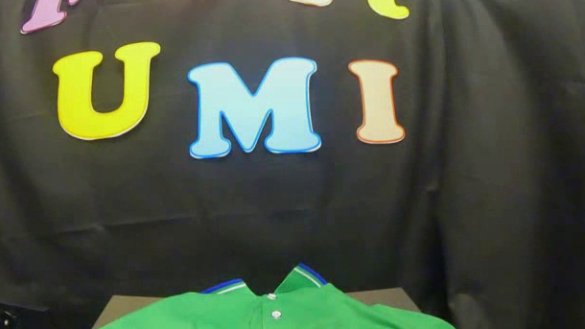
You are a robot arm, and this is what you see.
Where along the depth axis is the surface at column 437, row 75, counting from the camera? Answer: It's 911 millimetres away.
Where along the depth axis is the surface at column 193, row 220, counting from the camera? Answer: It's 790 millimetres away.
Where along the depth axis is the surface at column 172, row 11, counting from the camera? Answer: It's 765 millimetres away.
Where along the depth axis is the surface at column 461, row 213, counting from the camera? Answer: It's 808 millimetres away.
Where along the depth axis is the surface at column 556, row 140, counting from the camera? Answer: It's 597 millimetres away.
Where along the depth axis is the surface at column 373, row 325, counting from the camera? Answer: It's 233 millimetres away.
